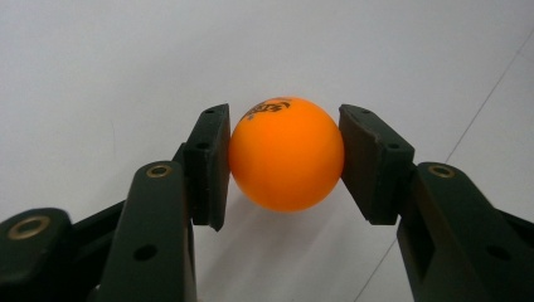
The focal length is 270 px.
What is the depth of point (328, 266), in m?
0.12
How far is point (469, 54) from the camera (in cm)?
17.9
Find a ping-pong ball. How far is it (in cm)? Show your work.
Location: (286, 152)
Opposite edges: (285, 97), (285, 210)
Size in pixels = 210 − 97 = 113 px
Real size ≈ 4.3 cm
Depth = focal length × real size / size in pixels = 270 × 4.3 / 113 = 10.3 cm
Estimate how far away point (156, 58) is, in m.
0.16
